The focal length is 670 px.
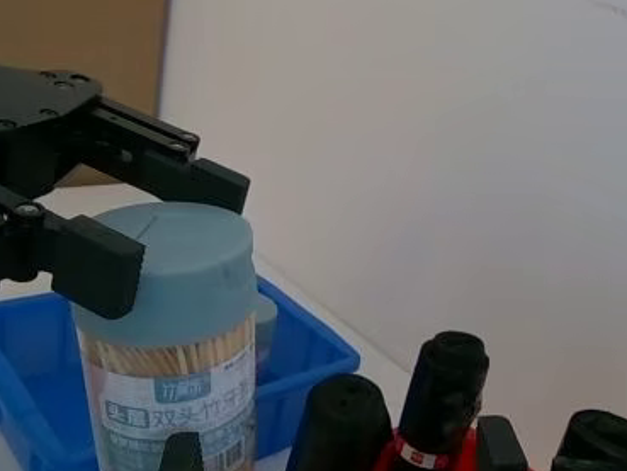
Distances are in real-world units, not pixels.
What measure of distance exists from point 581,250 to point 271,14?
416 millimetres

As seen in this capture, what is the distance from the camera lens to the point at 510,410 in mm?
551

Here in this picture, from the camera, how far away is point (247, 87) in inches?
30.23

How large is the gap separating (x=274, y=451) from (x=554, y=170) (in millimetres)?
295

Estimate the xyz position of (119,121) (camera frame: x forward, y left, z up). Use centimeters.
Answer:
(20.9, 6.0, 3.5)

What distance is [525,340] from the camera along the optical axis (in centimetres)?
53.0

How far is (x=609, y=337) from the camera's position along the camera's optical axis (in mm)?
476

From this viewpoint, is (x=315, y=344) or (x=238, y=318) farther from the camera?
(x=315, y=344)

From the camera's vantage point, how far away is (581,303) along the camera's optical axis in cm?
48.9

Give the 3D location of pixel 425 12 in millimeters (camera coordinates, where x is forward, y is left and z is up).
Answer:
(562, -95, 188)

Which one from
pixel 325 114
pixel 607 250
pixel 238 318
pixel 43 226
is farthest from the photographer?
pixel 325 114

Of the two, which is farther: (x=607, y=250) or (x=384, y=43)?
(x=384, y=43)

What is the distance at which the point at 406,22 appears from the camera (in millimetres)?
579

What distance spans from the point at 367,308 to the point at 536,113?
26.2cm

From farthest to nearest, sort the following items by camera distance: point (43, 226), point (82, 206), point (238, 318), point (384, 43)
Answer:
point (82, 206), point (384, 43), point (238, 318), point (43, 226)

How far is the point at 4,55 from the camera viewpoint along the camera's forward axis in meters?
0.774

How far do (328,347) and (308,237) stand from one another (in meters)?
0.215

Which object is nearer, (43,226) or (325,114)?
(43,226)

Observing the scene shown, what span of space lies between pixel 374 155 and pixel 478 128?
11.8cm

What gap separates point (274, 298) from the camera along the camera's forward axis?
1.876 feet

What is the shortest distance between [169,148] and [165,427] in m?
0.082

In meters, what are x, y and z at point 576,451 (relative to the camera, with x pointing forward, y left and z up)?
(0.318, -0.126, -0.104)

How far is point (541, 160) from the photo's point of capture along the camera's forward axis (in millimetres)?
501
